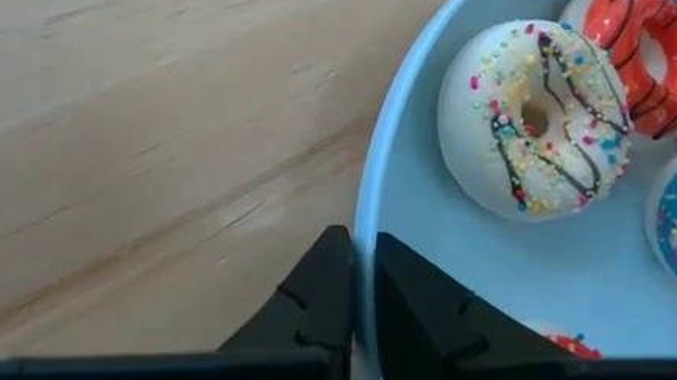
Let me know the depth of the surface at (111,279).
Answer: In this image, the depth of the surface at (111,279) is roughly 10.2 cm.
What is the depth separation between the surface at (114,221) and the surface at (568,274), the farther of the two?
Answer: Along the optical axis, the surface at (568,274) is offset behind the surface at (114,221) by 3.8 cm.
Under 8 cm from the camera, the surface at (247,30)? Write 1 for yes and 0 for no.
Answer: 0
Please report the distance between the lens and the surface at (244,158).
Answer: Along the camera's viewing axis, the surface at (244,158) is 11.4 cm out.
How far away does the surface at (251,52) sit from the point where this was shot?
Answer: Seen from the camera, the surface at (251,52) lies at a depth of 11.5 cm.
Roughly how far is the surface at (147,259) from the surface at (568,274) in the actual scene?
Answer: The surface at (568,274) lies at a distance from the surface at (147,259) of about 10.9 cm.
